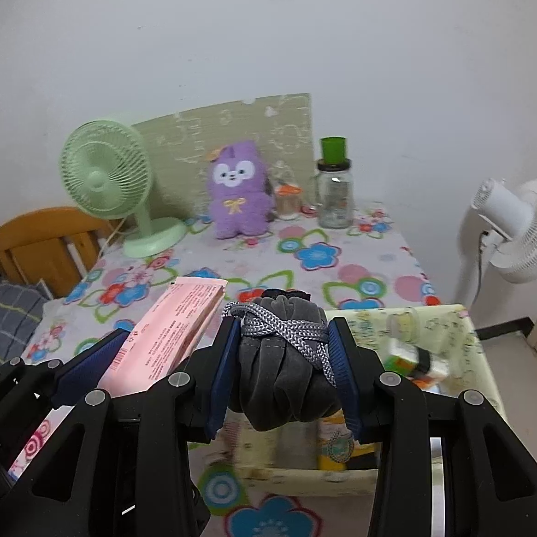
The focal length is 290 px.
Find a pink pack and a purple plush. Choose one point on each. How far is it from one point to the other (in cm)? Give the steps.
Pink pack: at (169, 332), depth ≈ 12.6 cm
Purple plush: at (240, 207), depth ≈ 59.0 cm
Difference across the image ≈ 14.1 cm
Depth difference = 59.0 − 12.6 = 46.4 cm
Straight-line distance = √(difference across the image² + depth difference²) = √(14.1² + 46.4²) = 48.5 cm
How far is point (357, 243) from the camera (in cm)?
54.2
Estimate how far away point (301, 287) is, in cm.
45.0
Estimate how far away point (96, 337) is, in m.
0.390
